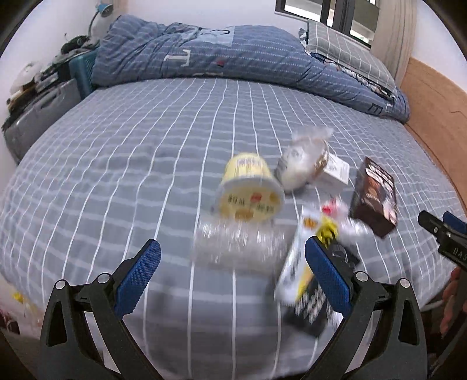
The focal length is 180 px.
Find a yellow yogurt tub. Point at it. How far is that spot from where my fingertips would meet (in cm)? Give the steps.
Where the fingertips would meet: at (231, 239), depth ≈ 13.1 cm
Yellow yogurt tub: at (248, 191), depth ≈ 20.0 cm
Ahead = object depth − fingertip depth = 20.0 − 13.1 = 6.9 cm
Right of the fingertips ≈ 1.9 cm
Down from the fingertips ≈ -3.5 cm
Straight-line distance = √(ahead² + right² + down²) = √(6.9² + 1.9² + (-3.5)²) = 8.0 cm
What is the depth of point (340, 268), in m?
0.071
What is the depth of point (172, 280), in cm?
17.3
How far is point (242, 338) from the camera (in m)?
0.143
